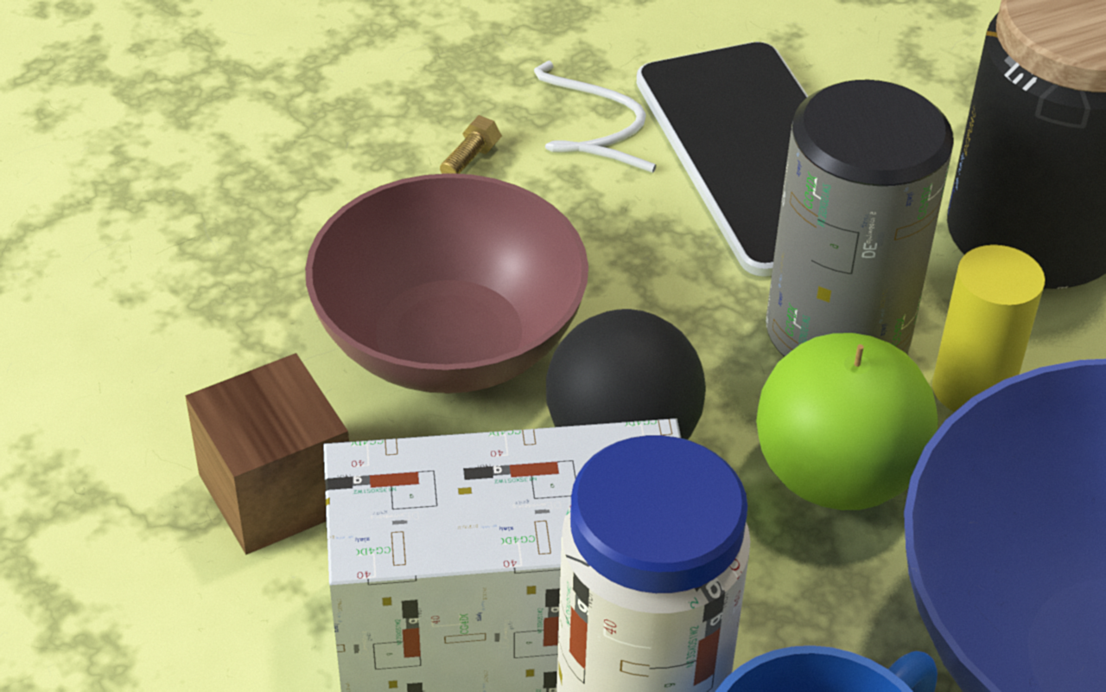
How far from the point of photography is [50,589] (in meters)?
0.782

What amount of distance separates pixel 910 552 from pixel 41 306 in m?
0.415

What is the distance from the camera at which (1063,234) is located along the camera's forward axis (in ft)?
2.883

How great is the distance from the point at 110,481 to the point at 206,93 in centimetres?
25.7

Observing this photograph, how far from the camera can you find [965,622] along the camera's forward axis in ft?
2.484

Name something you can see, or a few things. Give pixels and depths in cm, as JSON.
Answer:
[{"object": "bowl", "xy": [447, 280], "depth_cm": 90.1}, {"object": "cube", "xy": [265, 450], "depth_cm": 77.0}]

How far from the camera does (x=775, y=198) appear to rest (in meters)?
0.940

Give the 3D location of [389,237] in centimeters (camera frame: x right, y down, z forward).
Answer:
(-7.5, -4.9, 89.4)

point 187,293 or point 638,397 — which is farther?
point 187,293

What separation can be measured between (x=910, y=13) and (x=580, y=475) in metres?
0.517

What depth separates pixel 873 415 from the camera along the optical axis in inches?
30.36

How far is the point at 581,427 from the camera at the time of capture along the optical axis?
2.424 ft

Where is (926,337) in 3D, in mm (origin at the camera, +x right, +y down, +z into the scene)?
(169, -4, 888)

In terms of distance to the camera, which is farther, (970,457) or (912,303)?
(912,303)

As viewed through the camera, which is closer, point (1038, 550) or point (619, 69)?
point (1038, 550)

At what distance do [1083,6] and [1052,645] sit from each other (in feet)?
0.906

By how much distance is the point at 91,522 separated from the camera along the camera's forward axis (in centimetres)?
80.6

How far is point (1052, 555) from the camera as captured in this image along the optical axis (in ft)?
2.601
